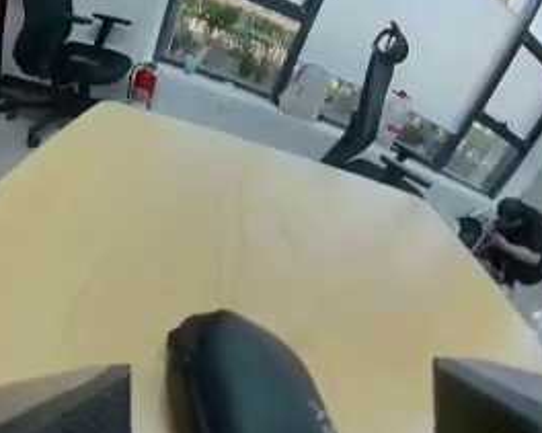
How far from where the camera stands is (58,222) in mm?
203

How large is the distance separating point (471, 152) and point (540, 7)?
1431mm

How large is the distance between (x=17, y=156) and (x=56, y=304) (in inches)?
64.75

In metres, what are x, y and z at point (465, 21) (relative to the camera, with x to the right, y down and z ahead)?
(1.454, -1.484, 1.856)

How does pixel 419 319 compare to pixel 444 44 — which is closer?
pixel 419 319

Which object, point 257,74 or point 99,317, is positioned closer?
point 99,317

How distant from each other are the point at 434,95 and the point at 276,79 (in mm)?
1264

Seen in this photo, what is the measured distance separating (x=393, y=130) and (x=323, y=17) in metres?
0.98

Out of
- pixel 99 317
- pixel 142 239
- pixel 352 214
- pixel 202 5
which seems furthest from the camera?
pixel 202 5

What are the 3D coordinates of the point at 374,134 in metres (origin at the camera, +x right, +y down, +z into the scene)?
(0.496, -0.396, 1.408)

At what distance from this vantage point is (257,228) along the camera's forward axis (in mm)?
293

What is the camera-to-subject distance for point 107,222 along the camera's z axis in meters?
0.22

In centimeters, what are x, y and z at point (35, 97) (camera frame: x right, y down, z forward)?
(-150.6, -75.2, 164.6)

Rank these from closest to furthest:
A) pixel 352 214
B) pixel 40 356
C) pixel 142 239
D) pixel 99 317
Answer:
pixel 40 356, pixel 99 317, pixel 142 239, pixel 352 214

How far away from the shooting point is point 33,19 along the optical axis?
109.8 cm

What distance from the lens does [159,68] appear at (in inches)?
68.23

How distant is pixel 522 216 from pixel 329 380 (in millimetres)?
2628

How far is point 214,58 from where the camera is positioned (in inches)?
80.43

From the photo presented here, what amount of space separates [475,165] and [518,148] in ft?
1.65

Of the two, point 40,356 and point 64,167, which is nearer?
point 40,356

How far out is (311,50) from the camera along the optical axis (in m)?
2.00

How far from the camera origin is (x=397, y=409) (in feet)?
0.57

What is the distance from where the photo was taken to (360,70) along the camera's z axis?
208.6 cm
